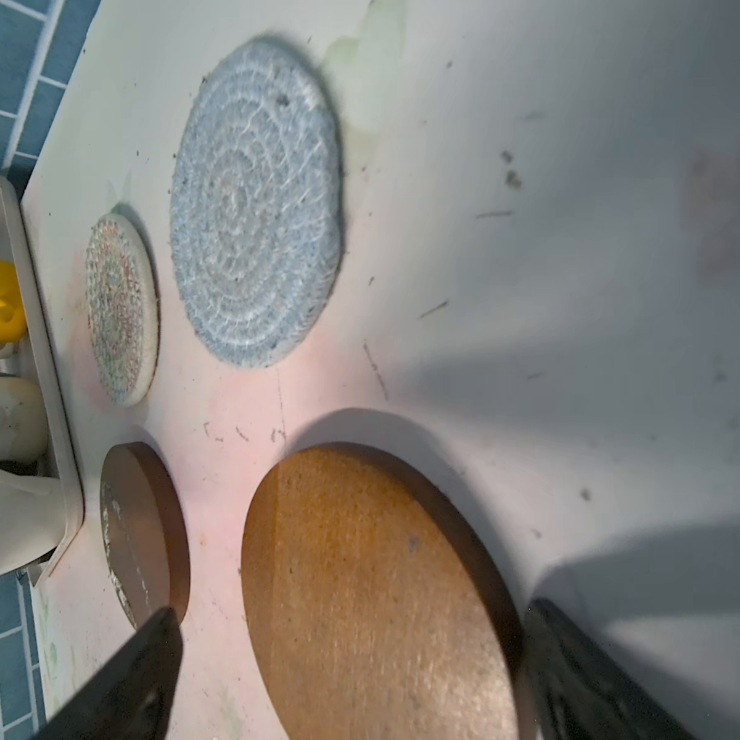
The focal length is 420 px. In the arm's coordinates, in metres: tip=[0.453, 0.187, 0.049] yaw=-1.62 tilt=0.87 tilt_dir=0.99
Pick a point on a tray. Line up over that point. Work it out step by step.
Tray: at (47, 384)
Where the gripper would land: (391, 595)
Error right in the image ≈ -0.392 m
Error up in the image ≈ 0.035 m
Image right, in the arm's axes = (cos(yaw), sin(yaw)) = (cos(-1.62), sin(-1.62)) = (-0.049, -0.999)
Image up, in the arm's axes = (-sin(yaw), cos(yaw)) = (0.999, -0.049)
Move = error right × image right + error up × image up = -0.392 × (-0.049, -0.999) + 0.035 × (0.999, -0.049) = (0.054, 0.390) m
Target = tip + move = (0.453, 0.187) + (0.054, 0.390) = (0.507, 0.577) m
Length of the move = √(0.054² + 0.390²) = 0.394 m
Lined up before moving (within 0.02 m)? 0.394 ≥ 0.02, so no
